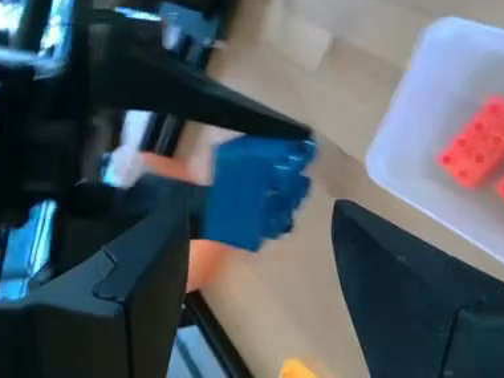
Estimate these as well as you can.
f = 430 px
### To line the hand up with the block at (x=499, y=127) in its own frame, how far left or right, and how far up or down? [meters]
Move the gripper 0.184 m right and 0.036 m down.

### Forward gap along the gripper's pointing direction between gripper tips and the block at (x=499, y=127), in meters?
Estimated 0.191 m.

